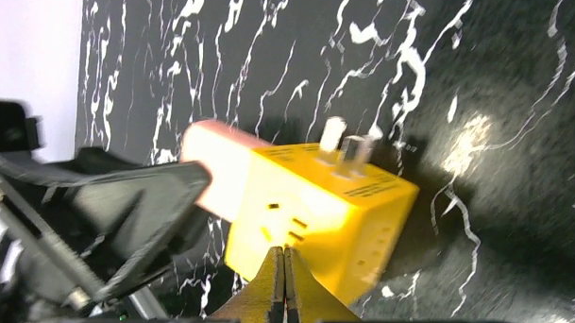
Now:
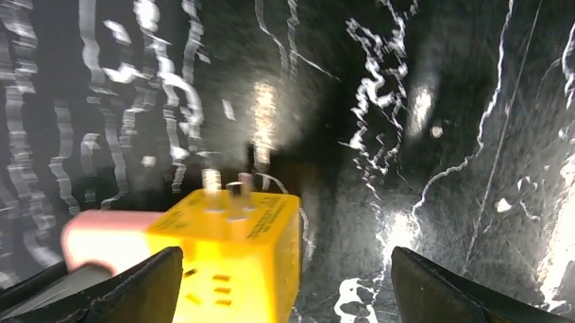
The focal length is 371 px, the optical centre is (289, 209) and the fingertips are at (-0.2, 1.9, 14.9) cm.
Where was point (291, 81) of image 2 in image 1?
[552, 104]
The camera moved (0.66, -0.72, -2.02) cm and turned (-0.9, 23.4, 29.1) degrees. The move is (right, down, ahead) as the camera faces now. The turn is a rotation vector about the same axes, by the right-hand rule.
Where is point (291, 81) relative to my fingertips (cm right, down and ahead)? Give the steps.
Match in image 1: (552, 104)
Lens distortion: small
Without the rotation = (552, 104) rotated by (0.9, -23.4, -29.1) degrees = (304, 48)
Disparity in y = 48 − 81 = -33 px
Pixels from centre = 48 − 209 = -161 px
Depth = (focal length × move down − pixels from centre × move ahead) / disparity = (371 × (-0.72) − (-161) × (-2.02)) / (-33) = (-267.12 − 325.22) / (-33) = -592.34 / (-33) = 17.9 cm
Right of the camera = (x − centre x) × depth / focal length = (291 − 289) × 17.9 / 371 = 0.1 cm
Down from the camera = (y − centre y) × depth / focal length = (81 − 209) × 17.9 / 371 = -6.2 cm
From the fingertips = (right, down, depth) − fingertips = (0.1, -6.2, 17.9) − (-0.2, 1.9, 14.9) = (0.3, -8.1, 3.0) cm
Between the fingers? no
